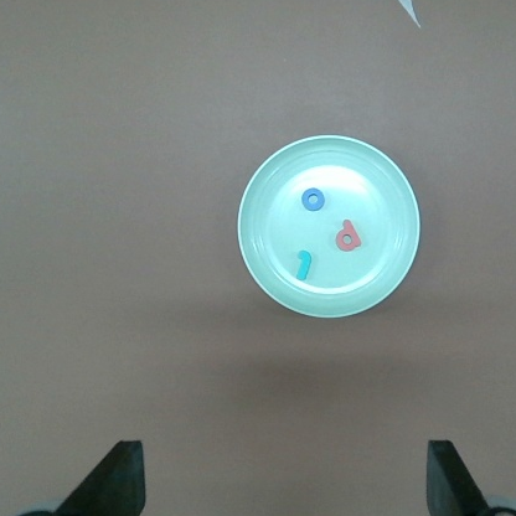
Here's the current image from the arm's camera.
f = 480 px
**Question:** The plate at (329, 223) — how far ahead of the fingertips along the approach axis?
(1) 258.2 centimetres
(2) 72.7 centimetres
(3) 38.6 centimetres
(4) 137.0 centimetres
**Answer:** 3

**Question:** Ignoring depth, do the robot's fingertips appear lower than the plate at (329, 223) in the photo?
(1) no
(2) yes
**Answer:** 2

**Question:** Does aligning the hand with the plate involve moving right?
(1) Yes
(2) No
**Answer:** 1

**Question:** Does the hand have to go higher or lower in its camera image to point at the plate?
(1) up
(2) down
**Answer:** 1

